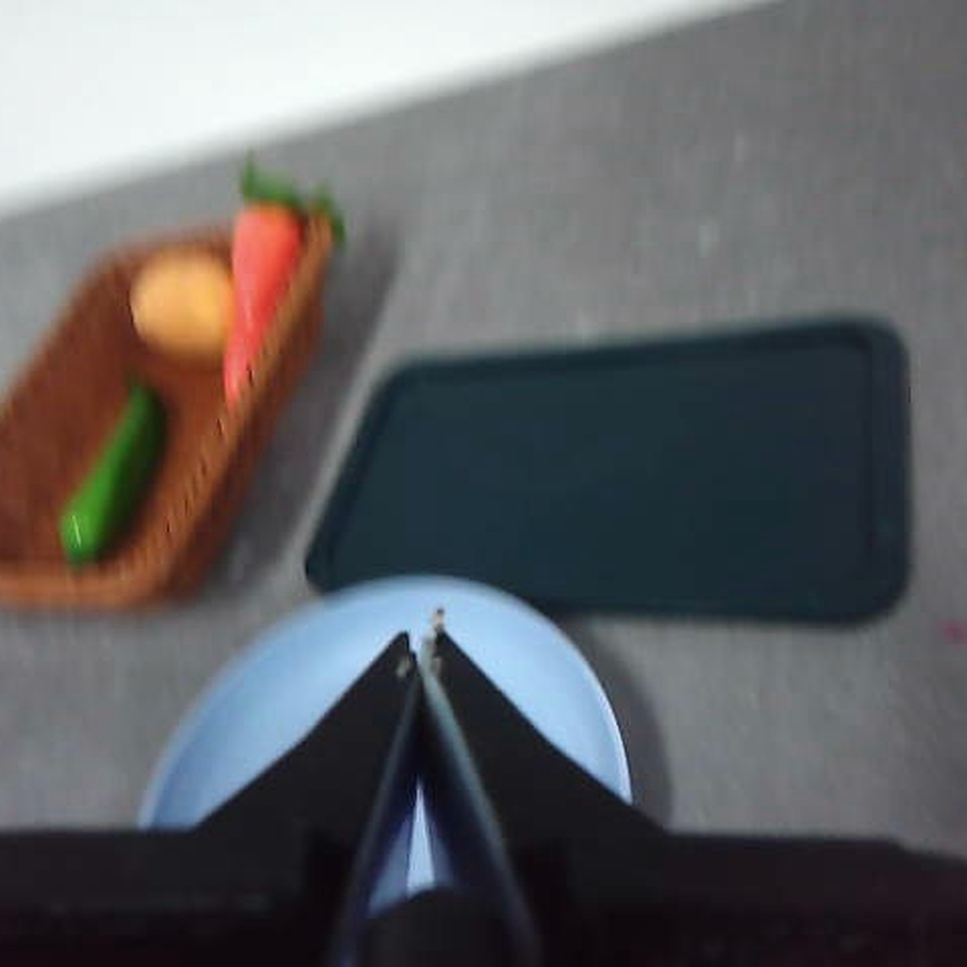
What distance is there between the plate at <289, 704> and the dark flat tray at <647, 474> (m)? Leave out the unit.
0.195
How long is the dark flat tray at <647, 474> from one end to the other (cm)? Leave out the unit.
27.2
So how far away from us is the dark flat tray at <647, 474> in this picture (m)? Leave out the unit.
0.418
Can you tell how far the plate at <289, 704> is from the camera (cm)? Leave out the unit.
41.5
